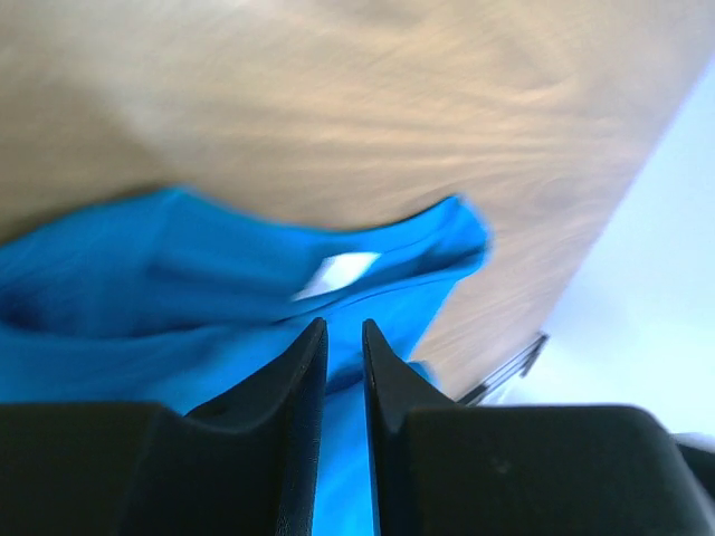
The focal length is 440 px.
> What's the range from the camera to pixel (648, 360)?
622 mm.
> Which one is more in the foreground, pixel (649, 275) or pixel (89, 219)?
Pixel (89, 219).
> Looking from the camera, how much further away is pixel (485, 297) than pixel (304, 306)?
205 mm.
> How far back from the lens is pixel (155, 313)?
121 mm.
> depth from camera for pixel (38, 328)
97 mm.
> Next, the distance between pixel (648, 360) and pixel (485, 297).
409 mm.
> how far apart pixel (89, 219) and pixel (155, 313)
35 mm.
